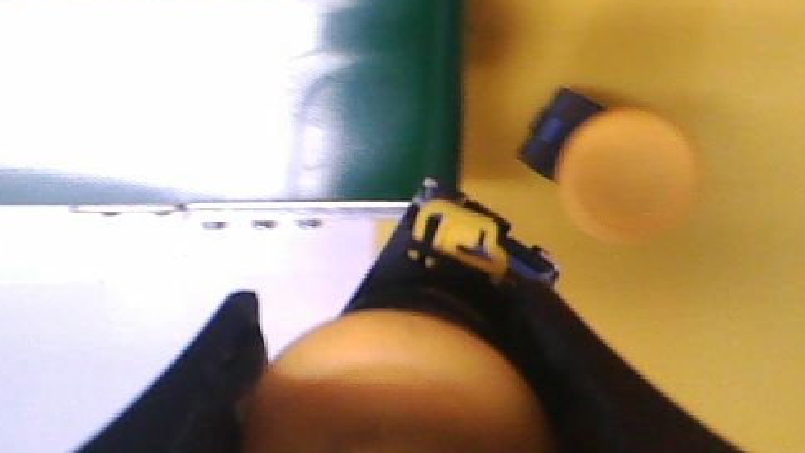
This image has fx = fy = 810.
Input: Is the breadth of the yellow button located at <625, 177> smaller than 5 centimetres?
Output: yes
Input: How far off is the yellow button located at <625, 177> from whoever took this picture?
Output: 22.1 centimetres
